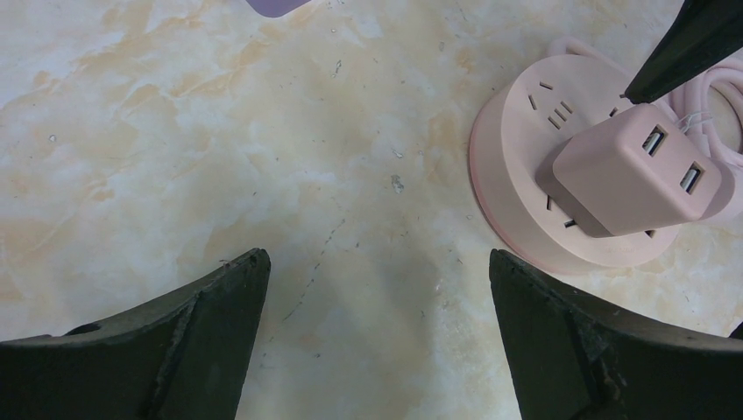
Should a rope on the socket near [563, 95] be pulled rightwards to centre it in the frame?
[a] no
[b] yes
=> [a] no
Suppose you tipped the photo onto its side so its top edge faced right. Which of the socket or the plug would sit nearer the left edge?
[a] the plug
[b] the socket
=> [a] the plug
